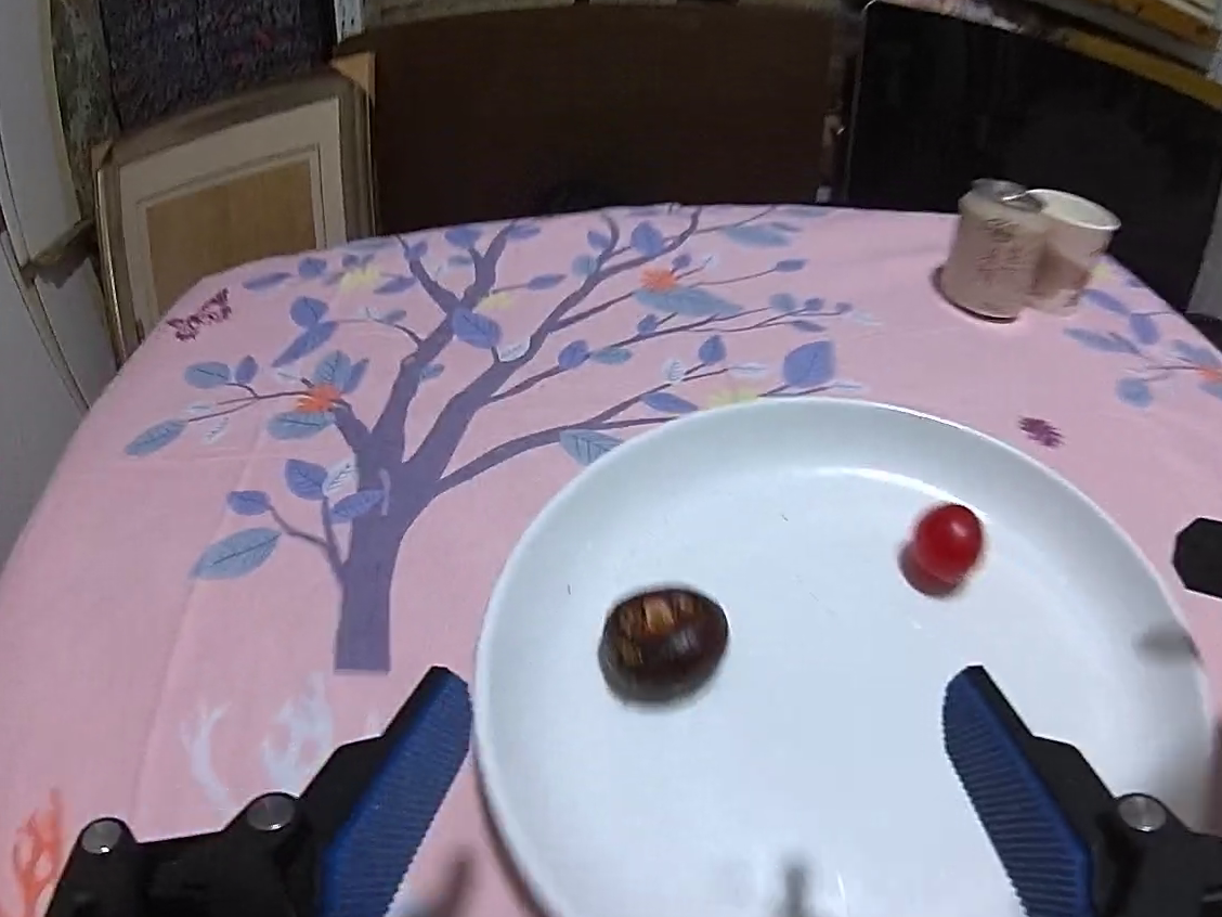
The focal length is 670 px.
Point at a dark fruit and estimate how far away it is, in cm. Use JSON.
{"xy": [663, 640], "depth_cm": 20.7}
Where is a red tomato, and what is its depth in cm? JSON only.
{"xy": [946, 537], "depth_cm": 24.6}
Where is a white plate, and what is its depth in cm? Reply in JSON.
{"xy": [766, 855], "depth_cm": 18.0}
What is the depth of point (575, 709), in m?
0.204
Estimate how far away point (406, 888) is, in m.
0.165
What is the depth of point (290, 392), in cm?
32.5
